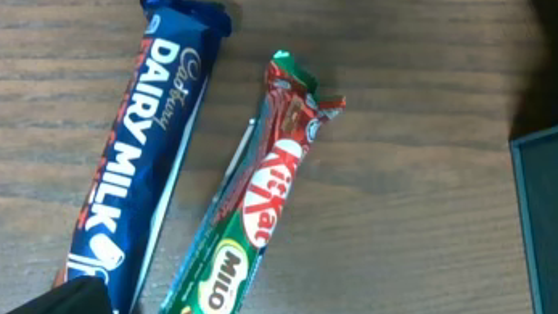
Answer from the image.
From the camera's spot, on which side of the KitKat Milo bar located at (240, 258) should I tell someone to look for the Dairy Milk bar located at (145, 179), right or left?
Left

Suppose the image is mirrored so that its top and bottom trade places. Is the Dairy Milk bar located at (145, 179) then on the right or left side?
Left

